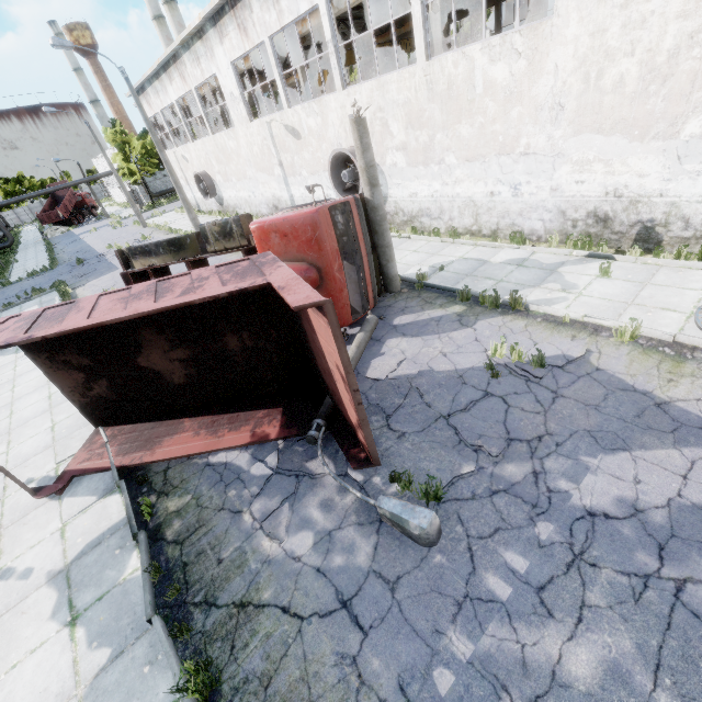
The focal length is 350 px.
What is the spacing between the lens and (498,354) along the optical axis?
7.15m

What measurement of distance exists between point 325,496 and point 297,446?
116 centimetres

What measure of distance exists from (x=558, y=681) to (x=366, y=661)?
73.9 inches

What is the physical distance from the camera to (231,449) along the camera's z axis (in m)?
6.89

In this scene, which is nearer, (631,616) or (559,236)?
(631,616)

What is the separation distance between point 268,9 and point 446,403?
17540 millimetres

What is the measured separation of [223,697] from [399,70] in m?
15.6

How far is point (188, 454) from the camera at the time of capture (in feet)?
22.6

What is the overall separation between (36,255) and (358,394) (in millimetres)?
46800

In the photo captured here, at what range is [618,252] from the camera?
30.2ft

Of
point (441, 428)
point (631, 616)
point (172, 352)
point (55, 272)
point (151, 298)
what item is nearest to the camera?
point (631, 616)

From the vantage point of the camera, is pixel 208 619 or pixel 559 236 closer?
pixel 208 619

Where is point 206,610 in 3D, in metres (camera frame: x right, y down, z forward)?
(-1.89, 3.40, 4.60)

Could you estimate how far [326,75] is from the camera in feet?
64.6

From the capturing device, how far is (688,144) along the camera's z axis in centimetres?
763

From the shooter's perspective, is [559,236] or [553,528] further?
[559,236]

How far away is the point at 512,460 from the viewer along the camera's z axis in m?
5.31

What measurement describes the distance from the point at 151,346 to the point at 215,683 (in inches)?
218

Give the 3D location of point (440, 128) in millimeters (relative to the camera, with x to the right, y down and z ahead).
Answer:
(2947, -7322, 11570)

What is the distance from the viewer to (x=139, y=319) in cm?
671

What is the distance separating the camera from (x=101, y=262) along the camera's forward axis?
82.4 feet

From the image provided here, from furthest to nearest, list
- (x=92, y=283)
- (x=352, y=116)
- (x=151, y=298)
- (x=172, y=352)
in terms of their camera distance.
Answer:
(x=92, y=283) > (x=352, y=116) > (x=172, y=352) > (x=151, y=298)

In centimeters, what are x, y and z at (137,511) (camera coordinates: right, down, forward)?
(-376, 283, 619)
